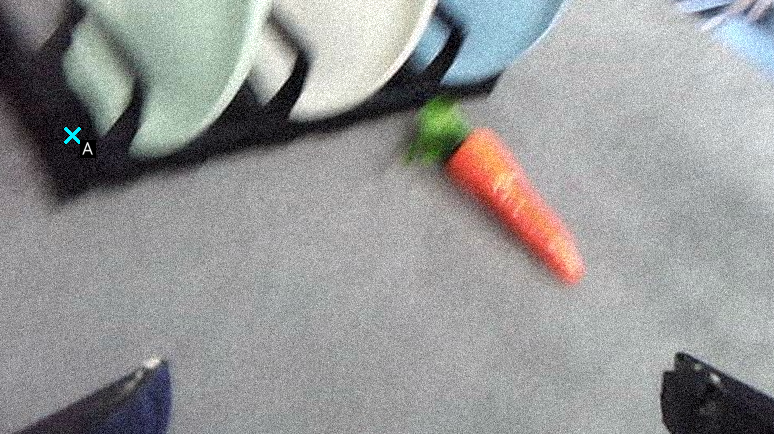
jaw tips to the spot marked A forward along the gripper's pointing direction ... 330 millimeters
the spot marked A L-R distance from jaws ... left 214 millimeters
